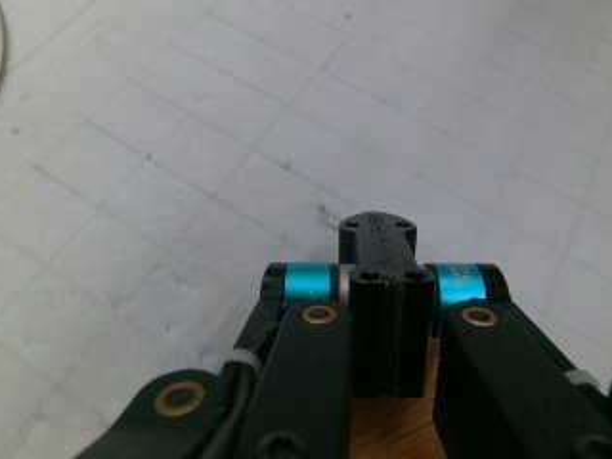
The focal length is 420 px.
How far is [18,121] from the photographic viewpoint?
129mm

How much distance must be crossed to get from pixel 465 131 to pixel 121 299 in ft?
0.373

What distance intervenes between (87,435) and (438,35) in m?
0.164

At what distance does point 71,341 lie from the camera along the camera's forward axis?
0.339ft

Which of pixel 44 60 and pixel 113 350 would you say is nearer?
pixel 113 350

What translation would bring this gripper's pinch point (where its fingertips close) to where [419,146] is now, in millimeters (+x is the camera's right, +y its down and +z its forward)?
(19, -34, 17)

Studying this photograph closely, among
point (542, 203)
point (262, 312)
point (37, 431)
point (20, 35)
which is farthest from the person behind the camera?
point (20, 35)

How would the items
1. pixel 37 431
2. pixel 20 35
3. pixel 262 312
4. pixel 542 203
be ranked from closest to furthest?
1. pixel 262 312
2. pixel 37 431
3. pixel 542 203
4. pixel 20 35

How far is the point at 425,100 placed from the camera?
138 mm

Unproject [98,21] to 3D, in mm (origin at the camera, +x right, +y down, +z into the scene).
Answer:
(-71, -72, 147)

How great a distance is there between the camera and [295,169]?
125mm

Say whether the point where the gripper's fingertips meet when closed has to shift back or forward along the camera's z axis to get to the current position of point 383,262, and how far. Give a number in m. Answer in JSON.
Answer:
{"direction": "back", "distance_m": 0.037}

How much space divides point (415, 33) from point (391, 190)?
6.9 centimetres

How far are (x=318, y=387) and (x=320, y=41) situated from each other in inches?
5.09

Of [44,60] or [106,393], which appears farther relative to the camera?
[44,60]

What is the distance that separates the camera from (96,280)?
110 mm

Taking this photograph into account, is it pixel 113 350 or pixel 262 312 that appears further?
pixel 113 350

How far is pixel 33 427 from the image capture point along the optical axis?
0.096 meters

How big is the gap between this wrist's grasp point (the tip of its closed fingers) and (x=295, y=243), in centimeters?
2.0

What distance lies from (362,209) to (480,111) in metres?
0.057

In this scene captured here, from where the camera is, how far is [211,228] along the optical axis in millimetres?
116

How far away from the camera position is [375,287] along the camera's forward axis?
0.229 feet

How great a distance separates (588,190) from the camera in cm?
12.5

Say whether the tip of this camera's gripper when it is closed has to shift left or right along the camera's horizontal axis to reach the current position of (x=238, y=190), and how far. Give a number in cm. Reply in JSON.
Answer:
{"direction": "left", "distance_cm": 3.6}

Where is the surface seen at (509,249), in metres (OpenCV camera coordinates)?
(0.059, 0.006, 0.116)

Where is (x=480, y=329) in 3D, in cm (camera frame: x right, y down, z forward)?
(2.6, 1.5, 6.1)
